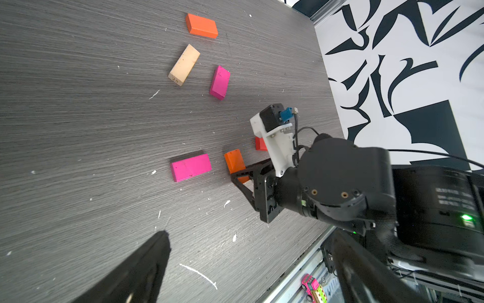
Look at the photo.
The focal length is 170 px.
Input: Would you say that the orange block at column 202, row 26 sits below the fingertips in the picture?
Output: no
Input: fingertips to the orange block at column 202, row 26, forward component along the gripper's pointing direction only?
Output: about 340 millimeters
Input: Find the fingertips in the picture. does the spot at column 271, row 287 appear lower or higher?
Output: lower
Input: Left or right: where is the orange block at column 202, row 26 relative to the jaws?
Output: left
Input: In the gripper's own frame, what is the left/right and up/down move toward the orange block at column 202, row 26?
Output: 88 millimeters to the left; 134 millimeters up
